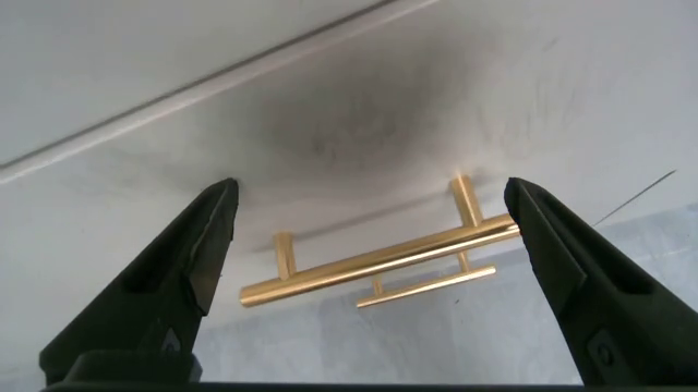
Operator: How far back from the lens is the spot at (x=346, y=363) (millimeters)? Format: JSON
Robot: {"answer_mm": 616}
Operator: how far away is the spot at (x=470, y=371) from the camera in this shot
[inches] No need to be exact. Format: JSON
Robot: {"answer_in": 22}
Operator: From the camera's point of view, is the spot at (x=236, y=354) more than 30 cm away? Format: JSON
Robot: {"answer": true}
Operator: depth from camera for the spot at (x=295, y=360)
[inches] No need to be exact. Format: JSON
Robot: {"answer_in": 25}
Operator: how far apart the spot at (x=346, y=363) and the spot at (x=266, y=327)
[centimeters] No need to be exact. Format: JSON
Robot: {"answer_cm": 17}
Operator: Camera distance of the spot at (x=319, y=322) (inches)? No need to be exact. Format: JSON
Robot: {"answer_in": 26}
